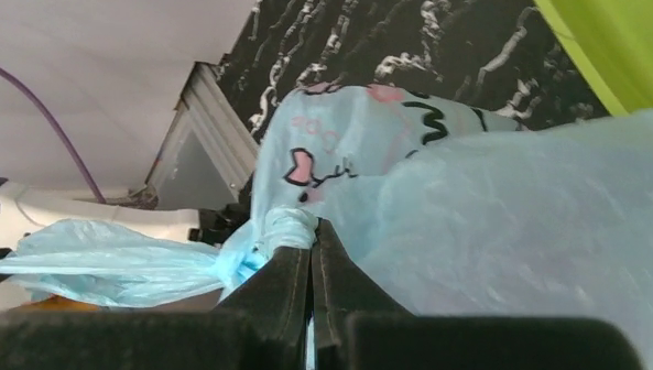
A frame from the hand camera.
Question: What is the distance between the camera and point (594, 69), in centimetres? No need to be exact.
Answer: 32 centimetres

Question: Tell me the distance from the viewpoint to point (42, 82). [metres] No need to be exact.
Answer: 0.63 metres

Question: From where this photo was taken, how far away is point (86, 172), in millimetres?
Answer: 775 millimetres

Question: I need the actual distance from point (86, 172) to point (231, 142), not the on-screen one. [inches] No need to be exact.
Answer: 11 inches

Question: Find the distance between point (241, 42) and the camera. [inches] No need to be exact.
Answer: 27 inches

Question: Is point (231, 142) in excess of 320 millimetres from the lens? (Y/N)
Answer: Y

